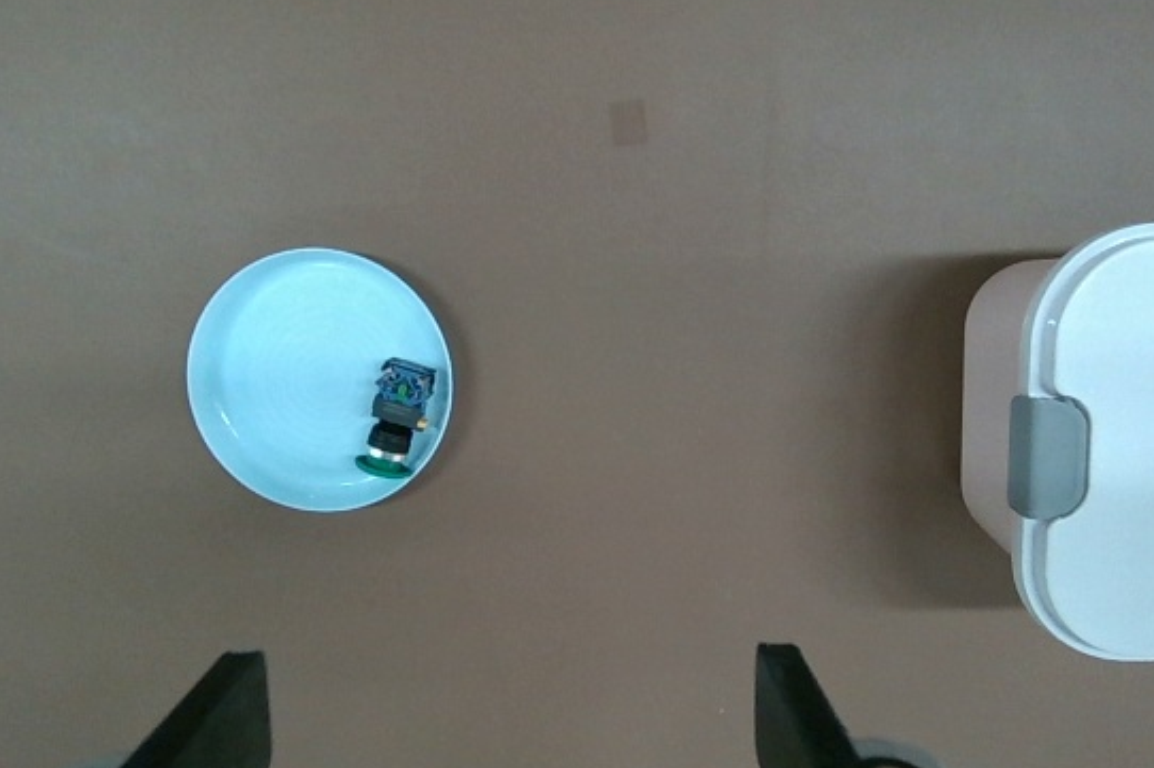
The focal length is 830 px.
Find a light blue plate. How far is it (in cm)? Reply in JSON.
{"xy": [294, 339], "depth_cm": 57.7}
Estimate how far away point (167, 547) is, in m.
0.603
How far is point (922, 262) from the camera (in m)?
0.563
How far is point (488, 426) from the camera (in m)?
0.585
